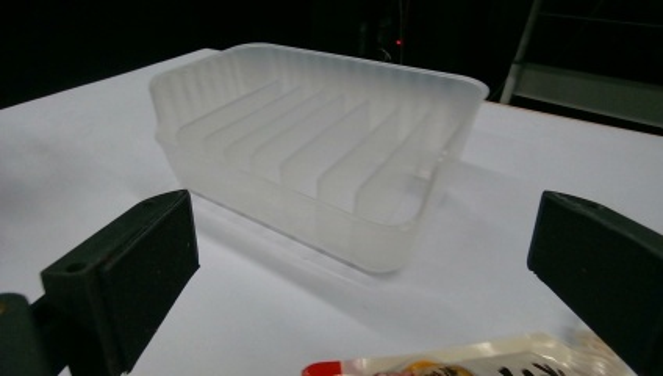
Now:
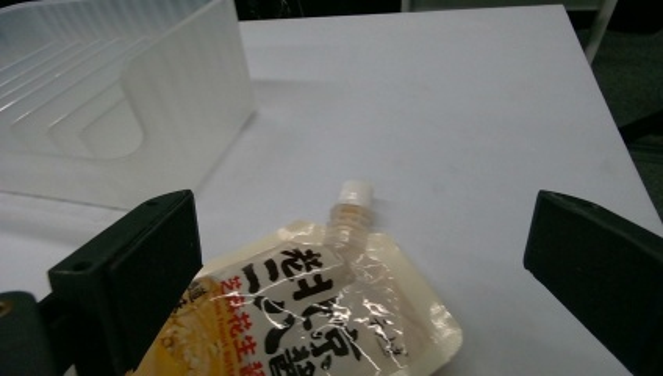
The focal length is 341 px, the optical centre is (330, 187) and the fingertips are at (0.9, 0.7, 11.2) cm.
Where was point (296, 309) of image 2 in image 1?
out of view
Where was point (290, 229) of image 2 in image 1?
[533, 338]
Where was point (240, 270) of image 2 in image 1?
[496, 370]
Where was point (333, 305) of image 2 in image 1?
out of view
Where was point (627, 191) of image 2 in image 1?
out of view
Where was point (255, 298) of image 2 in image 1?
out of view
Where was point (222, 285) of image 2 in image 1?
out of view
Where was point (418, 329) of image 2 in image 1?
out of view
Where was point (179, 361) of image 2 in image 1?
out of view
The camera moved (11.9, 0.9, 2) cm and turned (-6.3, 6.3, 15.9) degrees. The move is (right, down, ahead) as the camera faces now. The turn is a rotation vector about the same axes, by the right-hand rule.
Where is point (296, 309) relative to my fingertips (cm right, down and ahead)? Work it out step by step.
In image 1: out of view, so can't triangulate
Estimated depth ≈ 13.7 cm
Right of the camera = (x - centre x) × depth / focal length = (296 - 330) × 13.7 / 341 = -1.4 cm
Down from the camera = (y - centre y) × depth / focal length = (309 - 187) × 13.7 / 341 = 4.9 cm
Offset = (right, down, depth) - fingertips = (-1.4, 4.9, 13.7) - (0.9, 0.7, 11.2) = (-2.3, 4.2, 2.5) cm
Between the fingers? no
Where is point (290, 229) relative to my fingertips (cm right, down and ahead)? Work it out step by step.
In image 1: (533, 338)
Lens distortion: small
With the camera's turn undone = (533, 338) rotated by (6.3, -6.3, -15.9) degrees = (505, 238)
Parallax in x = 505 - 290 = 215 px
Pixels from centre = 505 - 330 = 175 px
Depth = (focal length × move right - pixels from centre × move ahead) / parallax = (341 × 11.9 - 175 × 2) / 215 = (4057.9 - 350) / 215 = 3707.9 / 215 = 17.2 cm
Right of the camera = (x - centre x) × depth / focal length = (290 - 330) × 17.2 / 341 = -2.0 cm
Down from the camera = (y - centre y) × depth / focal length = (229 - 187) × 17.2 / 341 = 2.1 cm
Offset = (right, down, depth) - fingertips = (-2.0, 2.1, 17.2) - (0.9, 0.7, 11.2) = (-2.9, 1.4, 6.0) cm
Between the fingers? no
